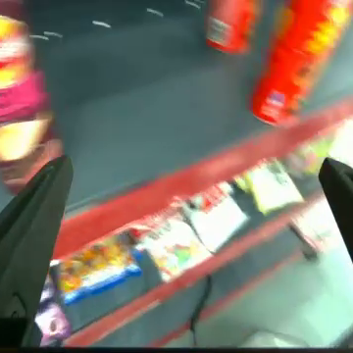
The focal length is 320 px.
Tell me the distance from the viewpoint to the point at (340, 172). Use centimetres.
11.8 cm
Does the point at (202, 103) appear deeper in the image than the point at (11, 228)?
Yes
Tell me how far into the scene the point at (4, 181) sits, measured from the camera. Use centimetres.
29.6 cm
Which is at a greater distance from the camera, the point at (139, 83) or the point at (349, 318)?
The point at (349, 318)
Can you tell how far the point at (294, 278) is from the camera, in centimetres?
133.0 cm
I'm wondering how far the point at (202, 103) is from the point at (340, 172). Use centimetres.
32.5 cm
